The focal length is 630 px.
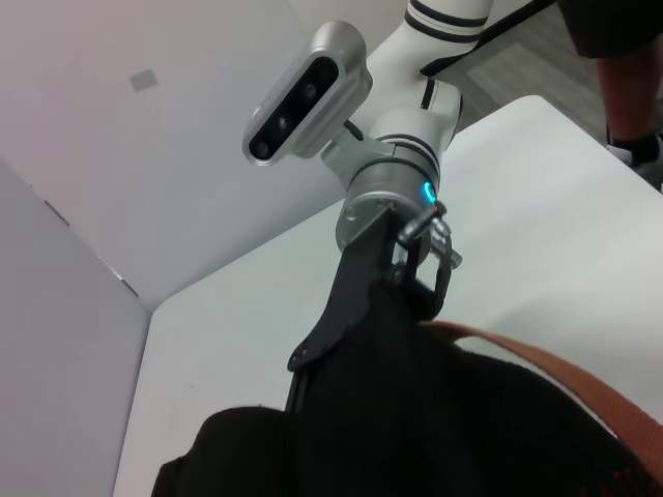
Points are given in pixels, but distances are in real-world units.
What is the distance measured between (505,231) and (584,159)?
0.111 metres

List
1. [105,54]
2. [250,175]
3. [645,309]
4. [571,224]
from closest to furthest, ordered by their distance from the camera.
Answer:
[645,309]
[571,224]
[105,54]
[250,175]

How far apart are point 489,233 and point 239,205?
383mm

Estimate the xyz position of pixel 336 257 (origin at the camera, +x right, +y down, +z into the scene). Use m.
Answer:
(0.014, 0.007, 0.753)

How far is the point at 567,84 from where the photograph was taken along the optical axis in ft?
6.821

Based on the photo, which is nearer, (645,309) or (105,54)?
(645,309)

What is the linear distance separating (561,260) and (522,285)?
0.040m

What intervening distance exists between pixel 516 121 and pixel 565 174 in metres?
0.145

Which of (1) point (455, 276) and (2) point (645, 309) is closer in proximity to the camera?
(2) point (645, 309)

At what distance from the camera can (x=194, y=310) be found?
852mm

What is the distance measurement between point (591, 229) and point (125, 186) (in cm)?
57.2

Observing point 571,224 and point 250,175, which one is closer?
point 571,224

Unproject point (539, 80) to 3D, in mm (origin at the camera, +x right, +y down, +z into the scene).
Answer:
(742, -594, 2202)

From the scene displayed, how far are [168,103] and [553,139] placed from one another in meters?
0.463

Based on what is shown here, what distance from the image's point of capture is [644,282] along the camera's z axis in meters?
0.491

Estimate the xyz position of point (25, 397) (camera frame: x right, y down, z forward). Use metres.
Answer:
(-0.289, 0.141, 0.617)

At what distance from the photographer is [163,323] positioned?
0.871 metres

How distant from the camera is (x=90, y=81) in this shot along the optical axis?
0.767 m

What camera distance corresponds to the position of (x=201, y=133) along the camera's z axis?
32.51 inches

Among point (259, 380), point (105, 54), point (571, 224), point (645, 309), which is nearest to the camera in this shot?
point (645, 309)

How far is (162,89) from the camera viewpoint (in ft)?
2.590

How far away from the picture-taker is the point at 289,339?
687 millimetres

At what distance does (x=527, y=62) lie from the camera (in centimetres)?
233.8
